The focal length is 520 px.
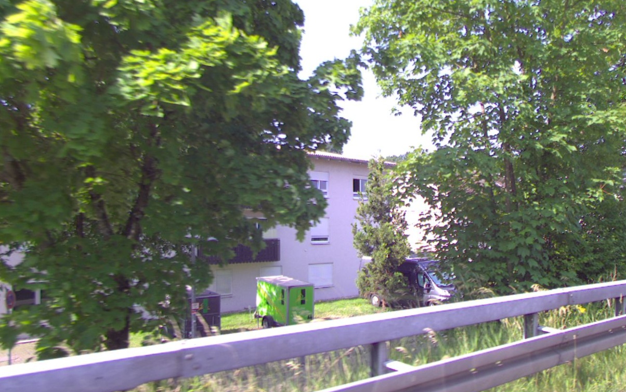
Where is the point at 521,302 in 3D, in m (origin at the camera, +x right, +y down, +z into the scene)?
(3.77, 1.85, 9.04)

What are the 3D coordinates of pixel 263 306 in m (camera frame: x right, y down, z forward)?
(-2.05, 4.51, 21.76)

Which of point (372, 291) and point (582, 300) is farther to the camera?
point (372, 291)

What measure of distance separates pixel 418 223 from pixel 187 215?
4945mm

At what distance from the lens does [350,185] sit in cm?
3306

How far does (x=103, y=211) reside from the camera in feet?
19.0

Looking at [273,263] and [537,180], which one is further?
[273,263]

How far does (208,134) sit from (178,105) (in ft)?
5.91

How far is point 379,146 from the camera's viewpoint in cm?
2473

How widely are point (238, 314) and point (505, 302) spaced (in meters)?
18.5

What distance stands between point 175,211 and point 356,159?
27.5 metres

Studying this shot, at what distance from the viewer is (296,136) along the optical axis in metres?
5.36

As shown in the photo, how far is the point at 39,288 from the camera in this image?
13.8ft

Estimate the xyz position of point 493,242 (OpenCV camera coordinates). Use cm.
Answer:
(276, 68, 772)

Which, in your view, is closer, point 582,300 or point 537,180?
point 582,300

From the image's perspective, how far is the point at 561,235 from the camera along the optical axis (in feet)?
26.7

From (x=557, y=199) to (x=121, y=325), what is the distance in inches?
823

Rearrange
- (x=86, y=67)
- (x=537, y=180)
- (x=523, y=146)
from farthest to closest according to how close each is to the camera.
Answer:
(x=537, y=180) → (x=523, y=146) → (x=86, y=67)

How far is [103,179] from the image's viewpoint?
5.52 m

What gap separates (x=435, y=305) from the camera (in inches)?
312

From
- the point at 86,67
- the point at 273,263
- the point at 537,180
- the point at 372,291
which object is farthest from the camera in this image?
the point at 273,263

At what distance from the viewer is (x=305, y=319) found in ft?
67.6

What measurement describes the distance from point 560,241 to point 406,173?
3.16 m
